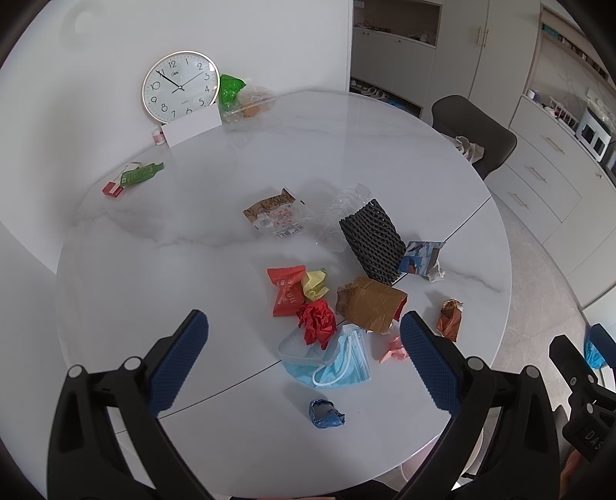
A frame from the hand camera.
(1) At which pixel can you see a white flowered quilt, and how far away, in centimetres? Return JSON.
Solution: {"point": null, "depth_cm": null}
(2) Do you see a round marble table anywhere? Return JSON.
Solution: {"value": true}
